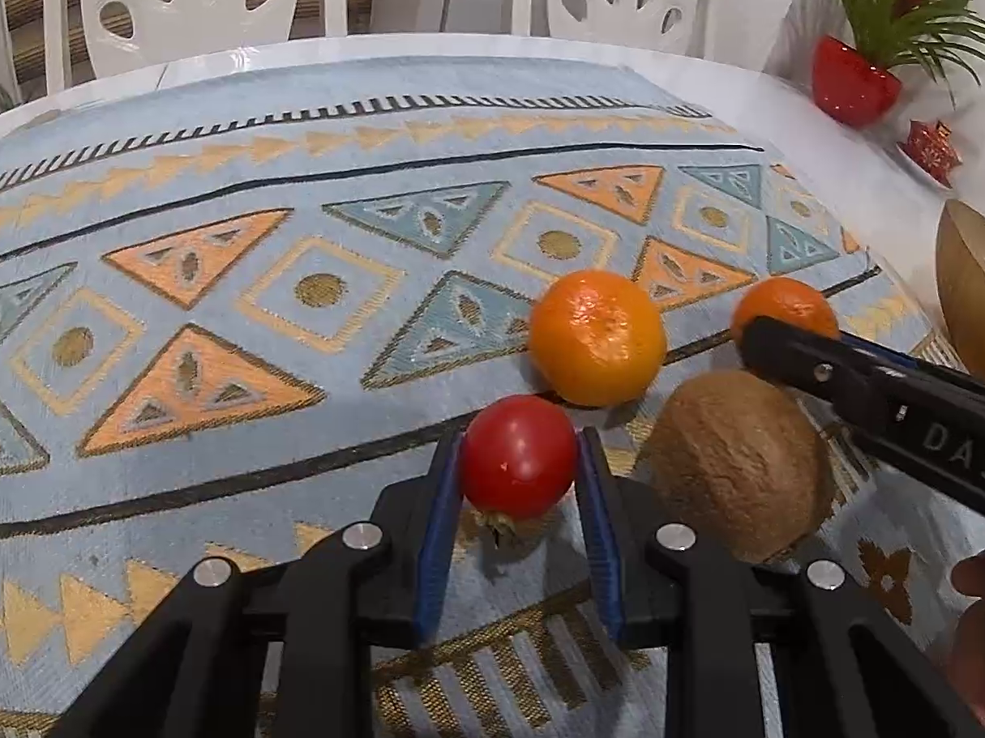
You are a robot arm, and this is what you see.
Asked which side of the kiwi the red tomato near (x=518, y=448) is on, which answer would be a lie, right or left? Answer: right
If a scanner read the photo column by column starting from the left, which would it reach first: the red tomato near (x=518, y=448) or the kiwi? Answer: the red tomato
